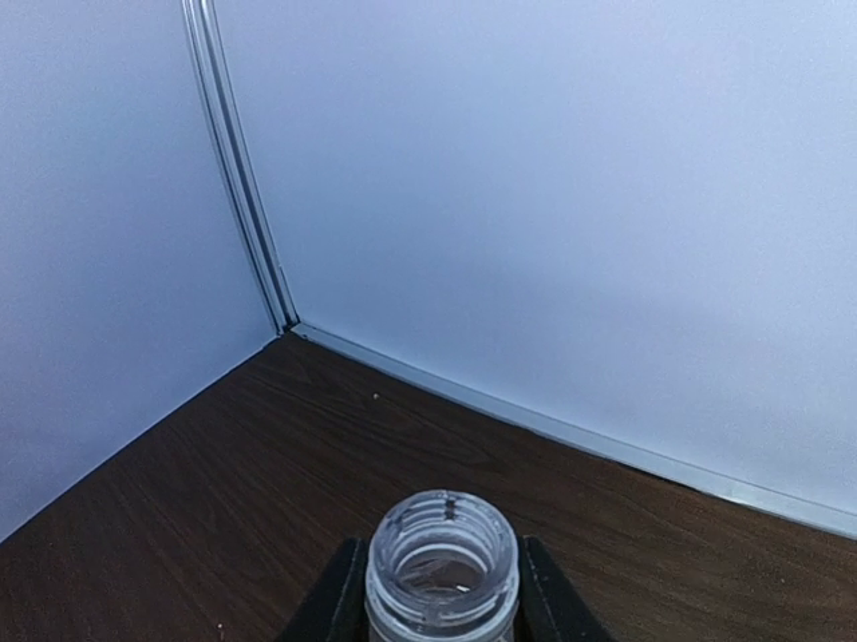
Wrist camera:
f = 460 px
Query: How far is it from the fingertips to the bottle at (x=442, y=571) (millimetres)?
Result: 14
